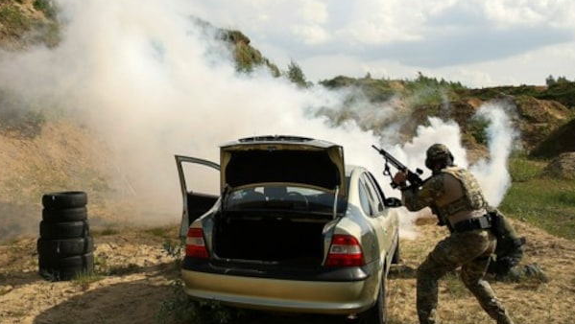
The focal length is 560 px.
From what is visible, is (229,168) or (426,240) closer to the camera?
(229,168)

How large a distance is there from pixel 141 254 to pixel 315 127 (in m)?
7.27

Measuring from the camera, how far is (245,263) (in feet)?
15.7

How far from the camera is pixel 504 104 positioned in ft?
141

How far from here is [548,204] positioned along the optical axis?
14798mm

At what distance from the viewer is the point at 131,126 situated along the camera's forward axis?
1714 centimetres

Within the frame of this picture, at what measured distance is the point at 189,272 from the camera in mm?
4895

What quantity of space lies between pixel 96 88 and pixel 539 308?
14.8 metres

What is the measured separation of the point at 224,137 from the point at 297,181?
9588mm

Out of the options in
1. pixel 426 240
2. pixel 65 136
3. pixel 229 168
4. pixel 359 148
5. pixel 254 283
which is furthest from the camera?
pixel 65 136

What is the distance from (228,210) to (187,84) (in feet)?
40.2

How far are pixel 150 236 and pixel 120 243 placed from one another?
2.55ft

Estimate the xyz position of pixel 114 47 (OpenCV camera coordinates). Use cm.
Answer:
(-544, -361, 1733)

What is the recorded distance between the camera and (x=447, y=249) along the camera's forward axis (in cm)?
498

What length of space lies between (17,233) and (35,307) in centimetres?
512

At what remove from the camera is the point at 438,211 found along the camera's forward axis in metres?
5.19

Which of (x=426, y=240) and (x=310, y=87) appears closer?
(x=426, y=240)

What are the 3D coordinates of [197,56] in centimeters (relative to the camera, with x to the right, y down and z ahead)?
(-291, -342, 1788)

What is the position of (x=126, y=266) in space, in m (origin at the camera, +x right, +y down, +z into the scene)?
(-2.26, 1.46, 7.69)

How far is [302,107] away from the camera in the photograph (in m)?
15.6

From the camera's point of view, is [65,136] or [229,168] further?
[65,136]

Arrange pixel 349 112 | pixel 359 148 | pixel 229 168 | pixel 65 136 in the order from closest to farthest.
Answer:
1. pixel 229 168
2. pixel 359 148
3. pixel 65 136
4. pixel 349 112

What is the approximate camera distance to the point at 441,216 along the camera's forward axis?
5.19 m
